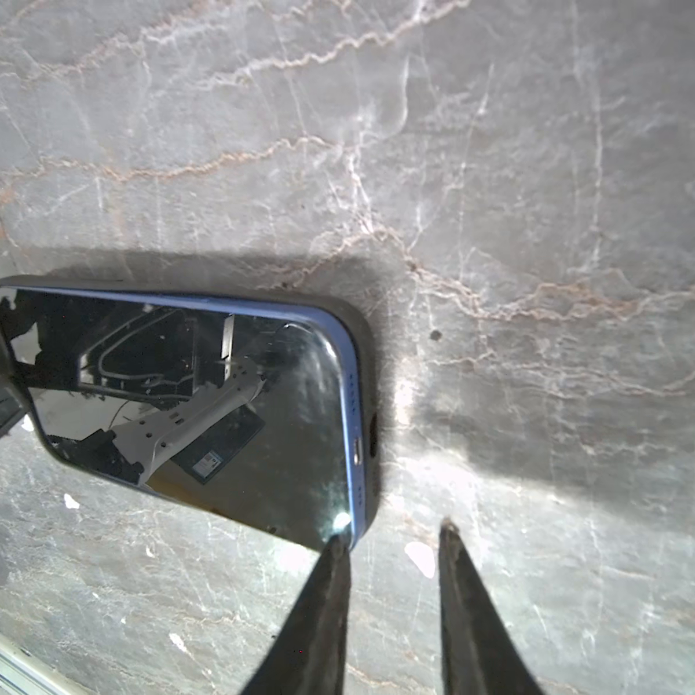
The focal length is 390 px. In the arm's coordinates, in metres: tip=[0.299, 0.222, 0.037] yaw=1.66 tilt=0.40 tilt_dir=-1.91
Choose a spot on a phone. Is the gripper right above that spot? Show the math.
Phone: at (209, 399)
Where the gripper would land: (420, 484)
Offset right in the picture ≈ -0.061 m
Offset up in the picture ≈ 0.024 m
Picture right, in the arm's axes = (cos(yaw), sin(yaw)) = (cos(1.66), sin(1.66)) = (-0.089, 0.996)
Picture up, in the arm's axes = (-sin(yaw), cos(yaw)) = (-0.996, -0.089)
Move = offset right · picture right + offset up · picture up = -0.061 · (-0.089, 0.996) + 0.024 · (-0.996, -0.089) = (-0.018, -0.063) m
New position = tip + move = (0.299, 0.222) + (-0.018, -0.063) = (0.281, 0.159) m
Length of the move = √((-0.018)² + (-0.063)²) = 0.066 m
Lined up (within 0.02 m)? 0.066 ≥ 0.02, so no
